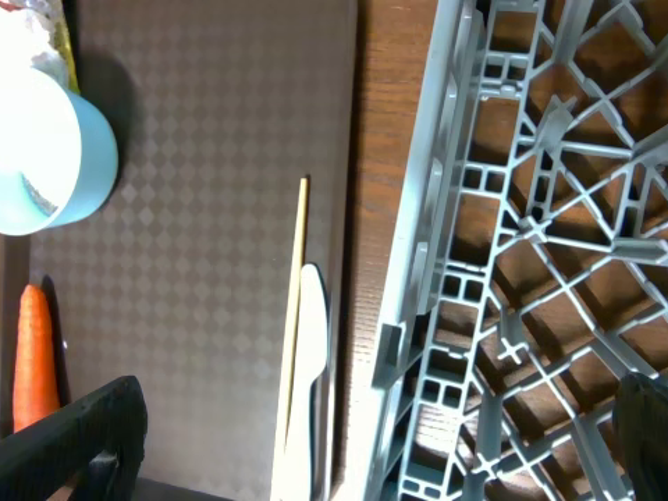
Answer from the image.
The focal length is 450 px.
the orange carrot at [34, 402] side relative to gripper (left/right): Left
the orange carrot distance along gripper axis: 196 millimeters
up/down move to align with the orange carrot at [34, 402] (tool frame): 187 millimeters down
